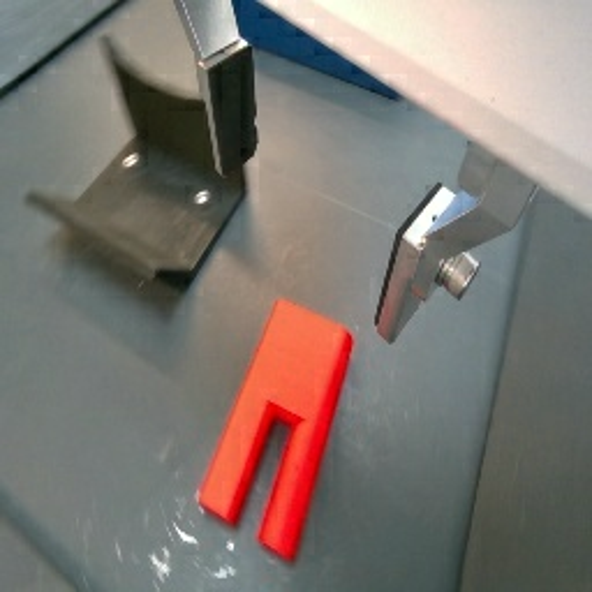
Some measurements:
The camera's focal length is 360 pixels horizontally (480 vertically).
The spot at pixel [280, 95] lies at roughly 360 mm from the camera.
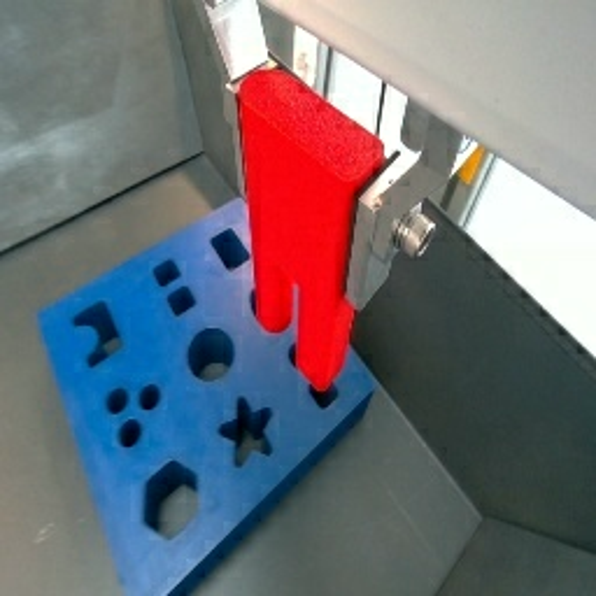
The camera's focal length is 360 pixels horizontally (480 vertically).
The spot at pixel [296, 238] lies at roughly 141 mm from the camera.
